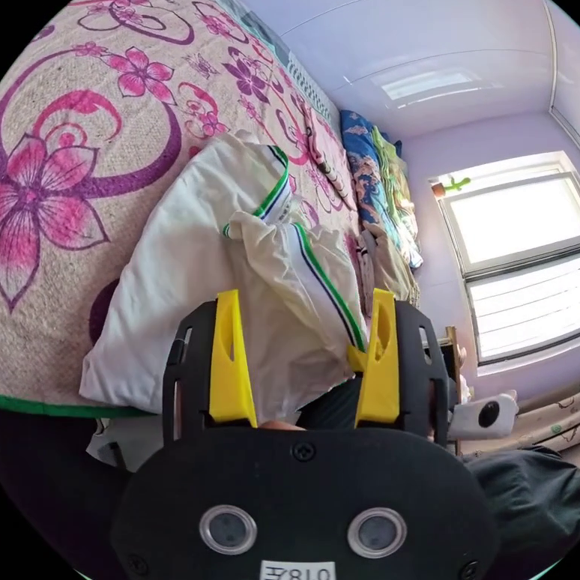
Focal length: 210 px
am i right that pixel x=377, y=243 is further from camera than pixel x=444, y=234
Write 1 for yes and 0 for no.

0

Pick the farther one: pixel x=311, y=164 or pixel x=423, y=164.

Pixel x=423, y=164.

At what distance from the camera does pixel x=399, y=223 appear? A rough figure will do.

Around 114 cm.

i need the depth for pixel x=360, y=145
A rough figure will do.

Around 117 cm.

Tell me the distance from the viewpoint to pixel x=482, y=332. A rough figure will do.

Around 131 cm.

